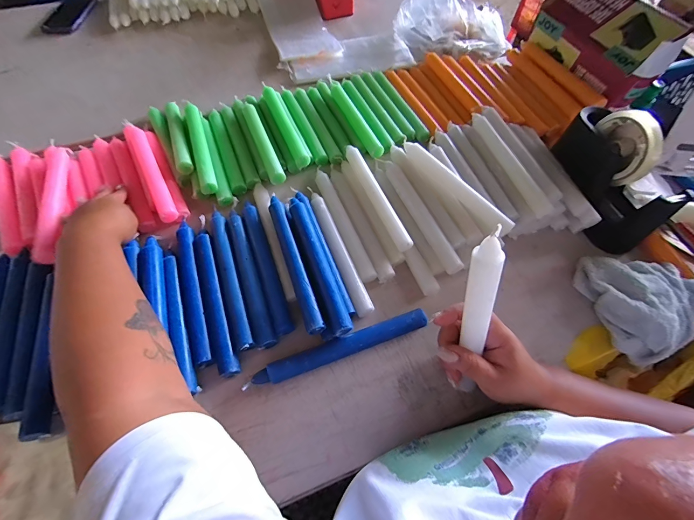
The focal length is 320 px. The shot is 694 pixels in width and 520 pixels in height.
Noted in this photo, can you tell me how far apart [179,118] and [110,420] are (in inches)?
19.58

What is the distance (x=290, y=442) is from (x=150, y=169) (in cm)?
41.6

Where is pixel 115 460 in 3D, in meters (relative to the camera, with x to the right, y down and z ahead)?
(-0.141, 0.122, 0.194)

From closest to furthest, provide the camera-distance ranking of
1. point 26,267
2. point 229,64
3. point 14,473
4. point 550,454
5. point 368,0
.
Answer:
point 550,454 → point 14,473 → point 26,267 → point 229,64 → point 368,0

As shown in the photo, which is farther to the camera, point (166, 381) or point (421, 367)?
point (421, 367)

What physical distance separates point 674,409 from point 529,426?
19.0 cm

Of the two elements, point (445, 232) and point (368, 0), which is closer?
point (445, 232)

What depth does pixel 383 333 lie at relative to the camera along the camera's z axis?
1.231ft

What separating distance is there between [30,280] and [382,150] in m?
0.51

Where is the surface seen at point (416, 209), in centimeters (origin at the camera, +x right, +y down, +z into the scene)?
(9.5, -7.0, 44.0)

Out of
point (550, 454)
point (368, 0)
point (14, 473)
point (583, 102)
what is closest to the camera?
point (550, 454)

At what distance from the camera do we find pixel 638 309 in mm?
368

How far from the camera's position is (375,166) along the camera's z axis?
507mm

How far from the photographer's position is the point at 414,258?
0.42 meters

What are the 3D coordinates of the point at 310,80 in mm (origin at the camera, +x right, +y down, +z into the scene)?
(-75, -363, 638)

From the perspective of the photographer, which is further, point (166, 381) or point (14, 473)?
point (14, 473)

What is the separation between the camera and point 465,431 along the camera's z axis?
0.29 meters

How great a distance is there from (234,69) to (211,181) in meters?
0.36

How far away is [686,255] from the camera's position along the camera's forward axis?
0.43 meters

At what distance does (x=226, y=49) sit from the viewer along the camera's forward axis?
70.7cm

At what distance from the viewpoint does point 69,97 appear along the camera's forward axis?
0.63m

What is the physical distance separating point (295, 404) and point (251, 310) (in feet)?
0.38

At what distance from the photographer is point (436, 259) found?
0.41 metres
